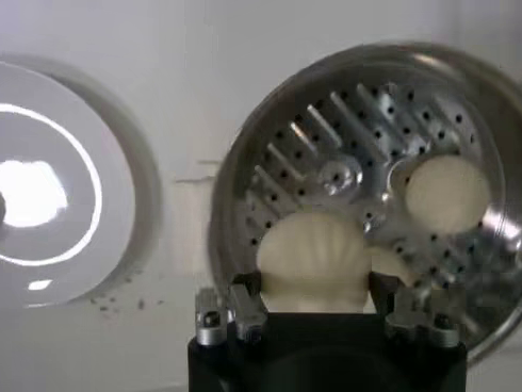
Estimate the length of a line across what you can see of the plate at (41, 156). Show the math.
Physical size: about 31.0 cm
Opposite edges: (44, 76), (44, 305)
Apparent size = 305 - 76 = 229 px
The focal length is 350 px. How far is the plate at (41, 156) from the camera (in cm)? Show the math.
Depth = focal length * physical size / apparent size = 350 * 31.0 / 229 = 47.4 cm
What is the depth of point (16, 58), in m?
0.43
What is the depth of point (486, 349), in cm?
31.9
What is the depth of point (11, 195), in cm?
46.4
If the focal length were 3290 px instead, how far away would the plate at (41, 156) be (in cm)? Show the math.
Depth = focal length * physical size / apparent size = 3290 * 31.0 / 229 = 445.4 cm
